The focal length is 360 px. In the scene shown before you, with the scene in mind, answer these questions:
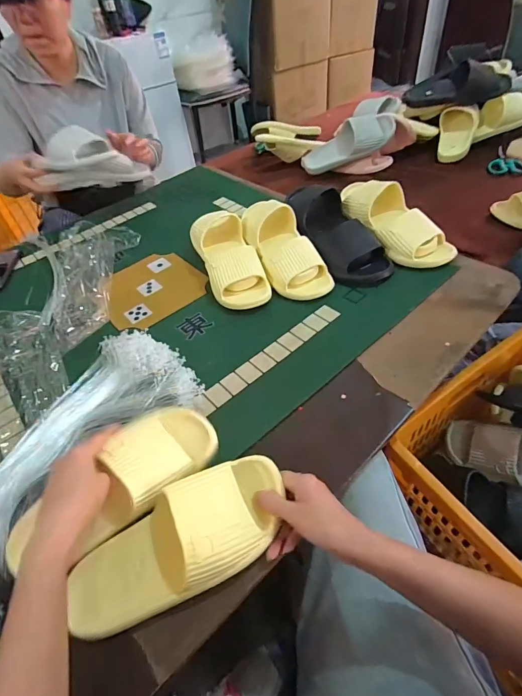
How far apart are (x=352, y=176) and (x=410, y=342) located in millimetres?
683

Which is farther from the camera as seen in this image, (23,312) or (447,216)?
(447,216)

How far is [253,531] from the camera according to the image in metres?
0.379

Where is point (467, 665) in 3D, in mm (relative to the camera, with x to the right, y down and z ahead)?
(219, 336, 386)

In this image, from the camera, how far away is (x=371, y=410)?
0.517m

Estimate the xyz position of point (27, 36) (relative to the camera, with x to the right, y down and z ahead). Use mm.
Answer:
(-635, -848, 991)

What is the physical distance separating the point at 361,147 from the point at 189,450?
37.91 inches

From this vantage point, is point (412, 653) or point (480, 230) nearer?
point (412, 653)

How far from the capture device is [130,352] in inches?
23.44

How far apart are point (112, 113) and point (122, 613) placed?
52.09 inches

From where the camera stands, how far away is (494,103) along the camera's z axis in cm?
103.2

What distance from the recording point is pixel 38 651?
27.4cm

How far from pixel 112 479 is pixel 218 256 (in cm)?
47.6

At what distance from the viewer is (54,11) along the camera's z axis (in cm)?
97.4

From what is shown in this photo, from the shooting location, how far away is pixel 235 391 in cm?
56.3

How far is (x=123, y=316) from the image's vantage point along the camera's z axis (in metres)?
0.716

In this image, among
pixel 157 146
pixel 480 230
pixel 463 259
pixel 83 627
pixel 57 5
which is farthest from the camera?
pixel 157 146

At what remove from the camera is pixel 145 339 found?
609 mm

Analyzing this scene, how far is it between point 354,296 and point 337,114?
4.066 feet

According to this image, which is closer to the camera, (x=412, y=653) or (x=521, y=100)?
(x=412, y=653)

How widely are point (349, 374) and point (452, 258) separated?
13.46 inches

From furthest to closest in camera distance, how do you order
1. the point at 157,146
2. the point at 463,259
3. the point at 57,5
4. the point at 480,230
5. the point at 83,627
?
the point at 157,146 > the point at 57,5 > the point at 480,230 > the point at 463,259 > the point at 83,627

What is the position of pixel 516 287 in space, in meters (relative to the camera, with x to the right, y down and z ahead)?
(0.439, -0.104, 0.629)
